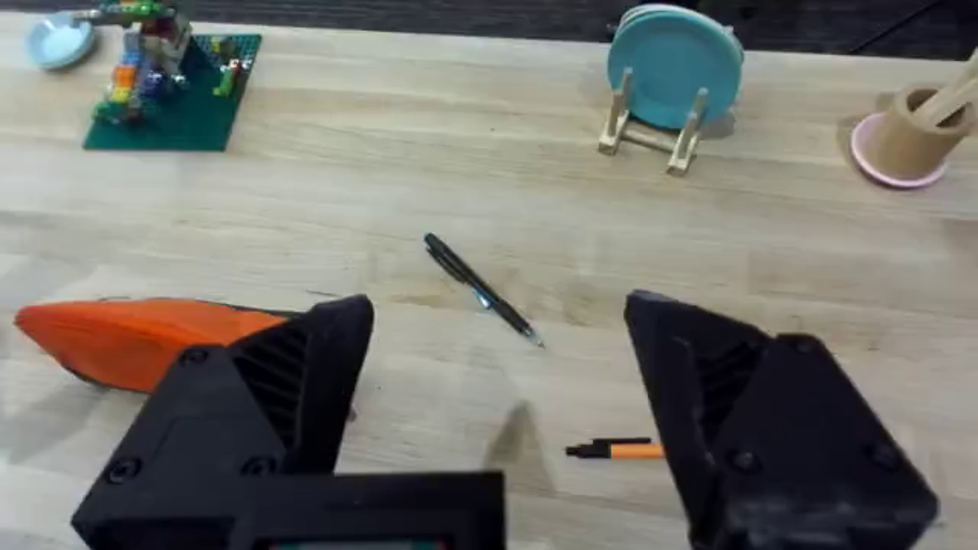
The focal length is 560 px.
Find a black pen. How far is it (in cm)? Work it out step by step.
Position in the image: (446, 258)
Edges: (424, 237), (539, 346)
Apparent size = sqrt((539 - 424)**2 + (346 - 237)**2) = 158 px
True size ~ 14.3 cm
Depth = focal length * true size / apparent size = 560 * 14.3 / 158 = 50.7 cm
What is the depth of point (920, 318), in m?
0.444
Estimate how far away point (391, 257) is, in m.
0.511
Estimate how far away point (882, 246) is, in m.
0.471
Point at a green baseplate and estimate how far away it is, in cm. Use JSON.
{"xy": [188, 121], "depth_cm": 59.6}
